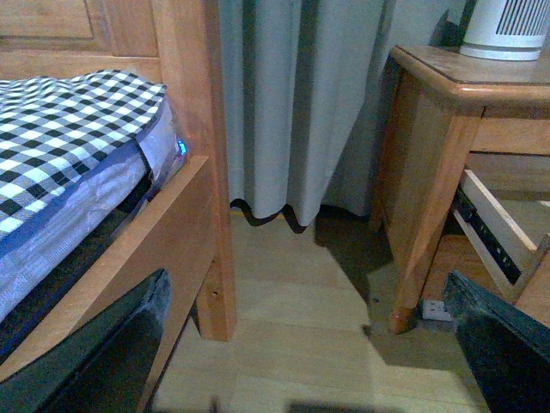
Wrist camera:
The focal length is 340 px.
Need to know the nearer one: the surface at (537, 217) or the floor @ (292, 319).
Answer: surface at (537, 217)
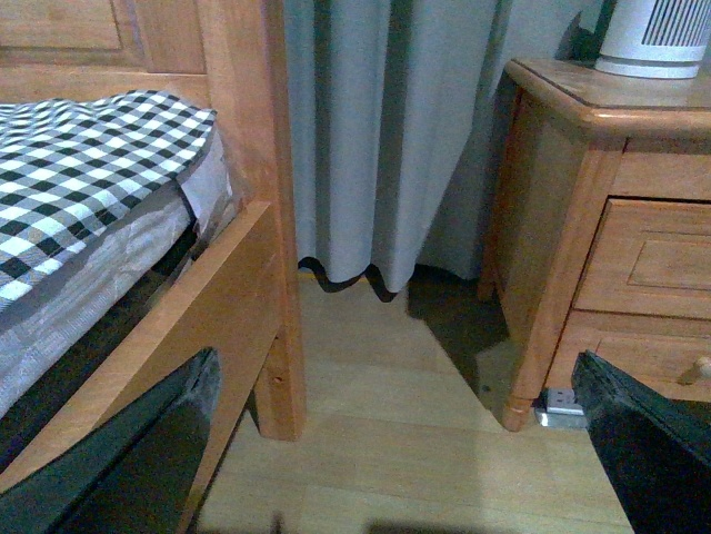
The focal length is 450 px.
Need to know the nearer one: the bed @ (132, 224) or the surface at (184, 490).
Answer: surface at (184, 490)
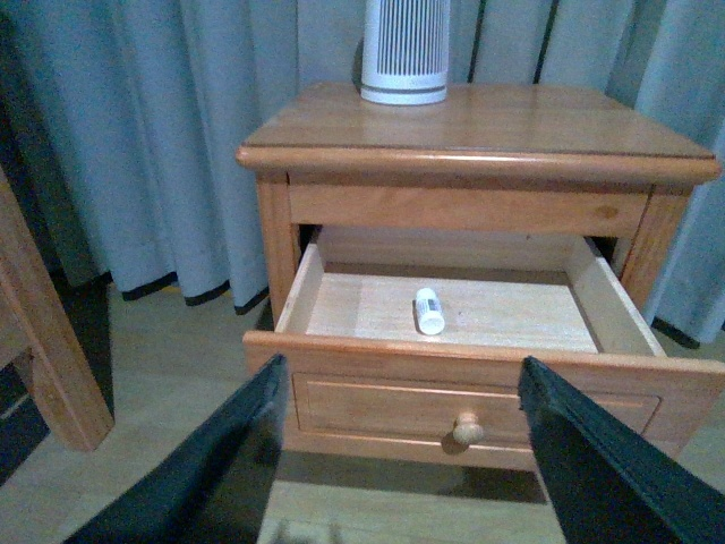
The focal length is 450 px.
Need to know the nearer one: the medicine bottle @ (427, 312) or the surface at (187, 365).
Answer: medicine bottle @ (427, 312)
